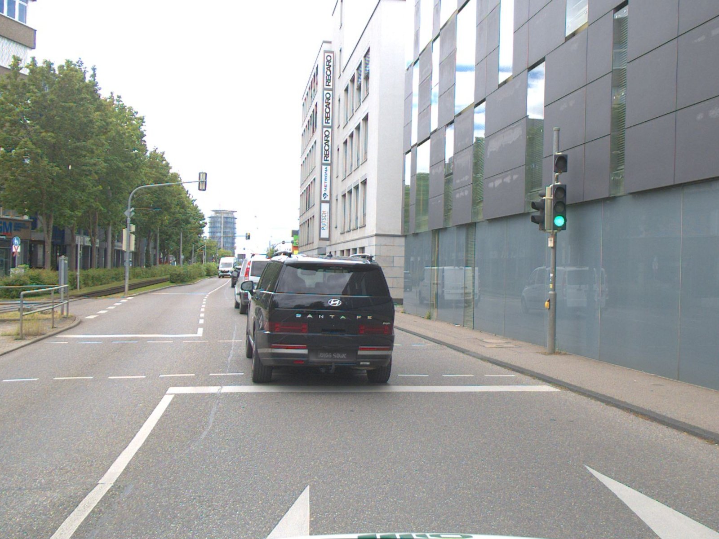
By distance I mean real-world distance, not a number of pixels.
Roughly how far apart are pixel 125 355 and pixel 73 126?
30965 millimetres

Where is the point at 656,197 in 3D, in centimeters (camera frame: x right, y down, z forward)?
(485, -111, 1174)

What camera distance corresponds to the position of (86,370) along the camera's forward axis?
11270 mm

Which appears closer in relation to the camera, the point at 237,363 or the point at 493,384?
the point at 493,384

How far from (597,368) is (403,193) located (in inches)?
719

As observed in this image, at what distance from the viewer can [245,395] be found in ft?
29.8

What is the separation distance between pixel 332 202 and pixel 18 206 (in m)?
21.6

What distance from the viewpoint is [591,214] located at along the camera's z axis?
548 inches

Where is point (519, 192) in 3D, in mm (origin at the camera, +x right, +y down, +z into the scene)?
(3805, -1751, 17123)

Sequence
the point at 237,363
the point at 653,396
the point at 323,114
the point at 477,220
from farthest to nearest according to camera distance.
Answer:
the point at 323,114, the point at 477,220, the point at 237,363, the point at 653,396

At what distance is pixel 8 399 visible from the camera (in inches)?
351

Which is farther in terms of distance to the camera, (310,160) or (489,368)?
(310,160)

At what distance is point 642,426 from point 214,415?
4.58m

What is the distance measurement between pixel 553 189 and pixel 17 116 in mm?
33174

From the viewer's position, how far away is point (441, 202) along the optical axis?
24093 mm

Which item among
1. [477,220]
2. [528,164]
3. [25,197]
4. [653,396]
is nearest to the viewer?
[653,396]

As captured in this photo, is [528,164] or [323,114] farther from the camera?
[323,114]

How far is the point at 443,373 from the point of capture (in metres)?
11.7

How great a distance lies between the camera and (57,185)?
43413 millimetres

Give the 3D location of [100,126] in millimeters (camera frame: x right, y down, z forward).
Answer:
(-15039, -7933, 42524)

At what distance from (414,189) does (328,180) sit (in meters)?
27.2

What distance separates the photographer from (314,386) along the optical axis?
9.32 metres

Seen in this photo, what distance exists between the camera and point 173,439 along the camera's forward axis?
6.70m
